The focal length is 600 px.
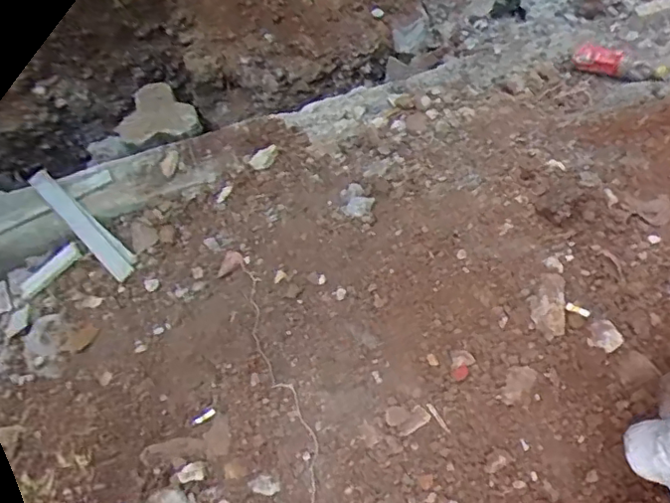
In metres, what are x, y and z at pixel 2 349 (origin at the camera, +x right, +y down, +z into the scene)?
(-0.696, 0.205, 1.259)

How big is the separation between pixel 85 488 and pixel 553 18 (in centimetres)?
135.4

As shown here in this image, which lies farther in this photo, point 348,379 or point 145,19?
point 145,19

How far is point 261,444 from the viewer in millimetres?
827

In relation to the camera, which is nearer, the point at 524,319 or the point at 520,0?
the point at 524,319

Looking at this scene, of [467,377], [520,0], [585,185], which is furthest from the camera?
[520,0]

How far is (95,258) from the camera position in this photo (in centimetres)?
128.6

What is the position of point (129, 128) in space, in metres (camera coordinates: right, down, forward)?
(-0.503, -0.301, 1.474)

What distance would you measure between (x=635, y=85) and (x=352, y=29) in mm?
631

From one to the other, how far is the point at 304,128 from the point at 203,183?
25.7cm

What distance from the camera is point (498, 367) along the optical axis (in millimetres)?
794

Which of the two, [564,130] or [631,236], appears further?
[564,130]

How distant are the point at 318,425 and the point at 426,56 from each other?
98.8 centimetres

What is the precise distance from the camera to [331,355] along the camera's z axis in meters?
0.899

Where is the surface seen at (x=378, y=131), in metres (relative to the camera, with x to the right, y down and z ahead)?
(0.094, -0.261, 1.309)

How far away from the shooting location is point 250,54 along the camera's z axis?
141.8cm

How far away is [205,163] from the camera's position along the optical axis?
1.340 meters

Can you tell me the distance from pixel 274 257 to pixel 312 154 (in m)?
0.286

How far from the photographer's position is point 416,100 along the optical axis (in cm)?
133.0

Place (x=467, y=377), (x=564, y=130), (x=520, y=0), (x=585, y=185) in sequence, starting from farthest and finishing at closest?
(x=520, y=0), (x=564, y=130), (x=585, y=185), (x=467, y=377)

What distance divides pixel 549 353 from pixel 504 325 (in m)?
0.072

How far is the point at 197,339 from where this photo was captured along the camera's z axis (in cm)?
108.2

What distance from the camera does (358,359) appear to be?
34.36 inches
